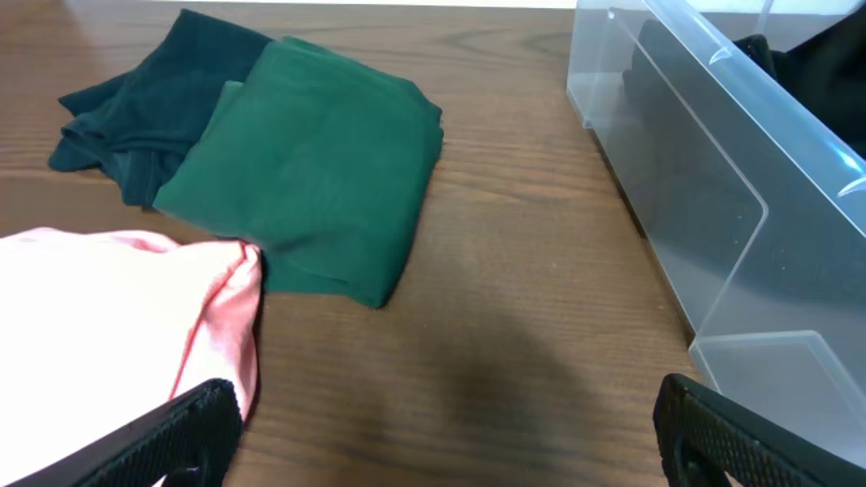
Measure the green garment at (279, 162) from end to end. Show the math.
Physical size: about 12.6 cm
Opposite edges: (203, 134), (418, 215)
Size in the image = sqrt((418 - 203)^2 + (215 - 134)^2) = 230 px
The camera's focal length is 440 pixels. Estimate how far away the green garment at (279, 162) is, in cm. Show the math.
Depth = focal length * physical size / size in the image = 440 * 12.6 / 230 = 24.1 cm
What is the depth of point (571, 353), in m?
0.236
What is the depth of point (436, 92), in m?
0.409
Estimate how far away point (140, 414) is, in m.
0.173
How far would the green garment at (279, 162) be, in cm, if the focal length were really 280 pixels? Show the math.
Depth = focal length * physical size / size in the image = 280 * 12.6 / 230 = 15.3 cm
